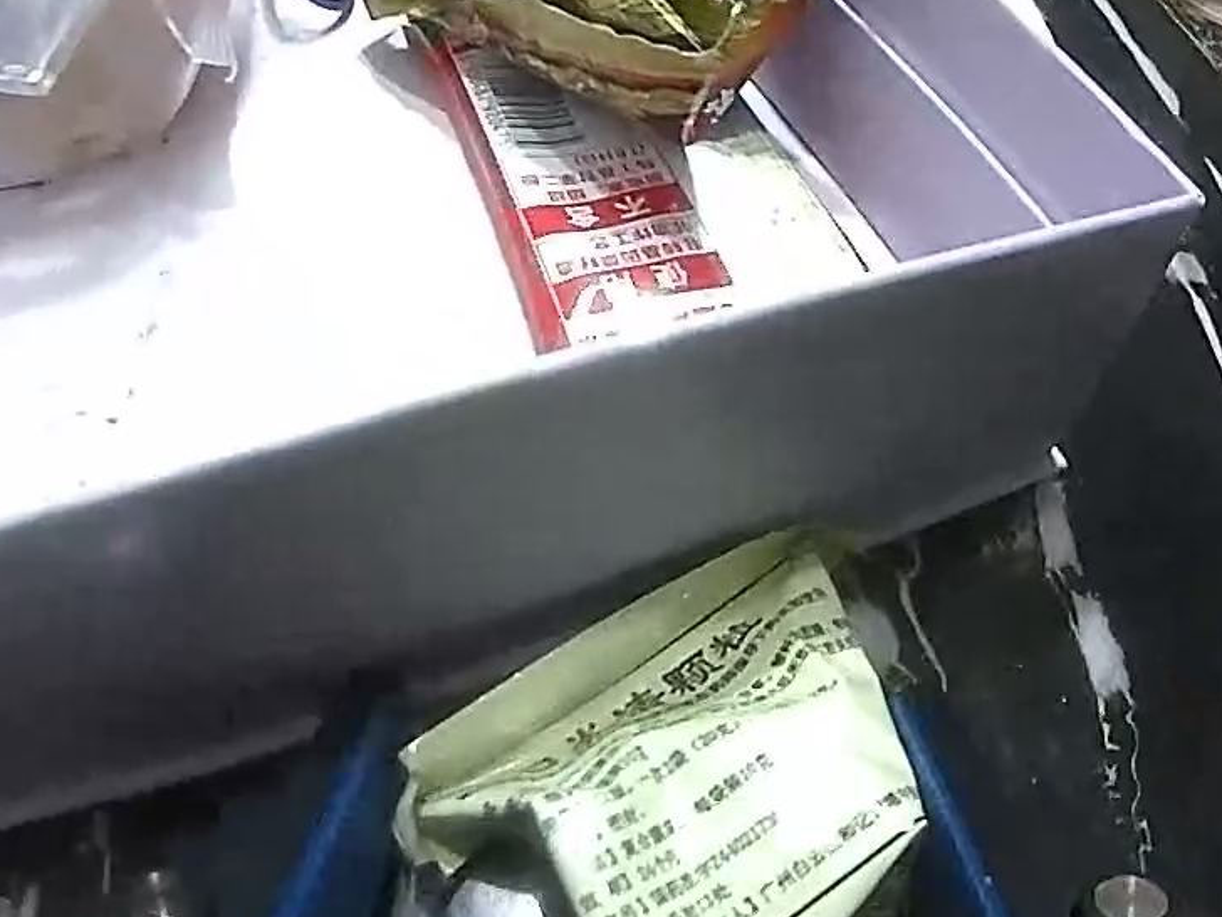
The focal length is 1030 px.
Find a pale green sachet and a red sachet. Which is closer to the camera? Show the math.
Pale green sachet: at (690, 808), depth ≈ 9.7 cm
Red sachet: at (623, 204), depth ≈ 16.5 cm
Compare the depths: 9.7 < 16.5
Closer to the camera: pale green sachet
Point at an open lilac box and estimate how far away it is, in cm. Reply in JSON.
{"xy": [338, 506], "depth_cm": 8.8}
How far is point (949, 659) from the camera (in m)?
0.137
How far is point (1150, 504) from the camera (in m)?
0.156
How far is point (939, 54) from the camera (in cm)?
15.3
